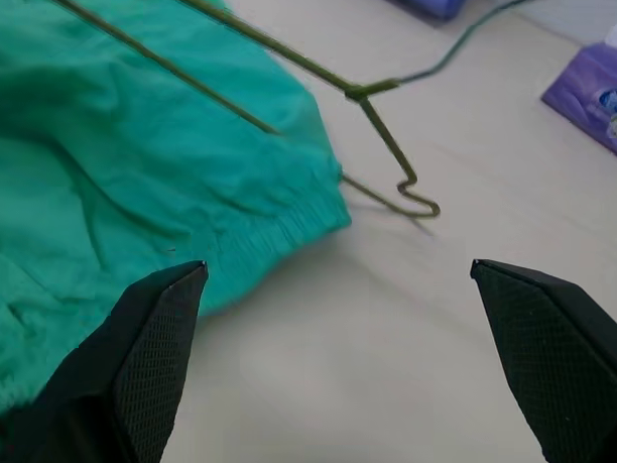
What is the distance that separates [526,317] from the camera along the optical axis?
0.081 metres

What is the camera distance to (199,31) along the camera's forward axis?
310 mm

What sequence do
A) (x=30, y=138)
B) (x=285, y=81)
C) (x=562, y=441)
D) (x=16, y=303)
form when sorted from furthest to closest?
1. (x=285, y=81)
2. (x=30, y=138)
3. (x=16, y=303)
4. (x=562, y=441)

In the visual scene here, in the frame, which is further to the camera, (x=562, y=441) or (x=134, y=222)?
(x=134, y=222)

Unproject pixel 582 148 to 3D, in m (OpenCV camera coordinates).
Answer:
(0.272, -0.082, 0.396)

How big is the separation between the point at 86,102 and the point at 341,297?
7.24 inches

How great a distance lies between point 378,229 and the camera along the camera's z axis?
0.253 m

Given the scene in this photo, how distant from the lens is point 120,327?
0.066m

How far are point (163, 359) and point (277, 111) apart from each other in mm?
227

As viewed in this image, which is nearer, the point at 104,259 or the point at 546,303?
the point at 546,303

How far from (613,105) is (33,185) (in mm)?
493

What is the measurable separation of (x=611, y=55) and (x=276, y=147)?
0.380 meters

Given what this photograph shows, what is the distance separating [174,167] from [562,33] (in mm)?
592

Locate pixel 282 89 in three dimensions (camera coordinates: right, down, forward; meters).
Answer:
(-0.019, -0.106, 0.294)

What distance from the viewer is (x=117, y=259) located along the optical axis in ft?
0.615

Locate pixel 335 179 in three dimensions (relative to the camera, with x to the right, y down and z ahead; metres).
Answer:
(0.016, -0.030, 0.231)

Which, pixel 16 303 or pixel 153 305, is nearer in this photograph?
pixel 153 305

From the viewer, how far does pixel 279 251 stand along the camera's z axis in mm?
202

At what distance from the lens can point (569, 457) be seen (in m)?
0.067

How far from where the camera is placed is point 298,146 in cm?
24.0

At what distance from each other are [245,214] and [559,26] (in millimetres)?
578

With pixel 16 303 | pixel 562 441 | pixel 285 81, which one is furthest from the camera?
pixel 285 81

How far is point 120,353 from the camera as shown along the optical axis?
60 mm
